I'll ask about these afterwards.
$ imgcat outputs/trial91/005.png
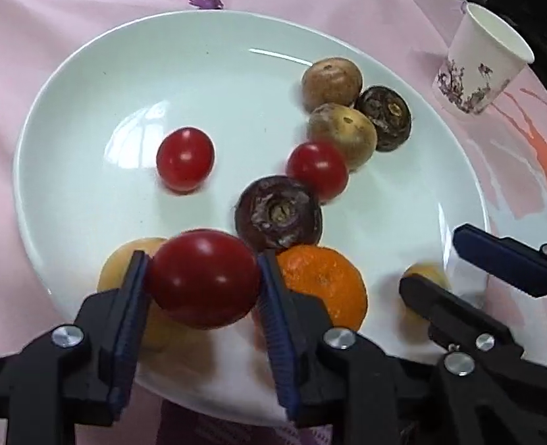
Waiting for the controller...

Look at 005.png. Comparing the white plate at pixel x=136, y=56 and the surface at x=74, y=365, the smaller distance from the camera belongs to the surface at x=74, y=365.
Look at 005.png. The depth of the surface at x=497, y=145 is 0.315 metres.
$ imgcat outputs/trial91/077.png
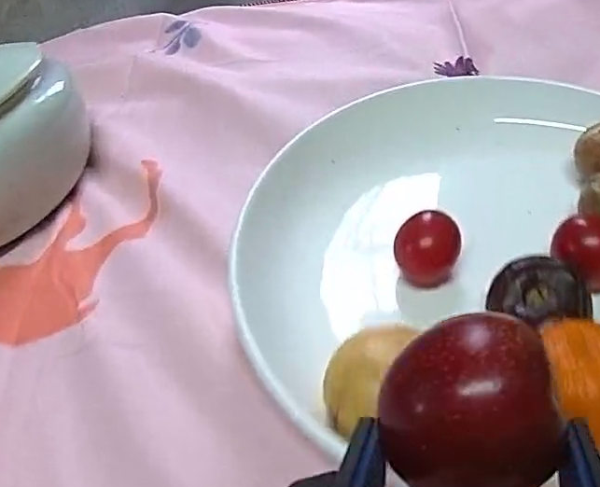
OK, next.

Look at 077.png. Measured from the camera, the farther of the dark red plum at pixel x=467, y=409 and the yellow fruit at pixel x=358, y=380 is the yellow fruit.
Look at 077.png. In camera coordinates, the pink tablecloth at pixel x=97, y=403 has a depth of 0.222 metres.
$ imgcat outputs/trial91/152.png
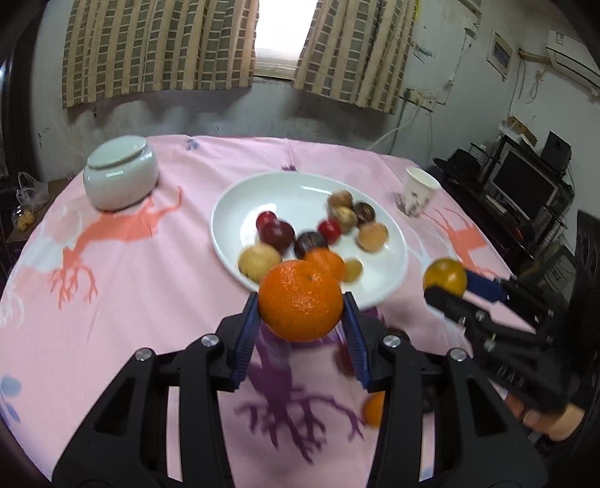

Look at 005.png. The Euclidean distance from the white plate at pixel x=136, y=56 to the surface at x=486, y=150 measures 0.282 metres.
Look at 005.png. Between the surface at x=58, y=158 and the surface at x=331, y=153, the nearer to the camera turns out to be the surface at x=58, y=158.
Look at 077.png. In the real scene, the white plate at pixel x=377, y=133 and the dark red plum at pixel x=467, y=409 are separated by 0.218 metres, point to point.
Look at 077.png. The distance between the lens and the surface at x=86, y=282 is 0.273 metres.
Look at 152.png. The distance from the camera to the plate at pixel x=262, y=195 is 0.337 metres.
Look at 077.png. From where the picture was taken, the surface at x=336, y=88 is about 0.357 metres away.
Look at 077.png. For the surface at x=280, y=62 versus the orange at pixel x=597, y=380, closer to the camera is the orange at pixel x=597, y=380.
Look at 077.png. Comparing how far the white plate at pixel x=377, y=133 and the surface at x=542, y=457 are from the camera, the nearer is the surface at x=542, y=457.
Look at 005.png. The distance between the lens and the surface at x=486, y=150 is 0.307 metres.
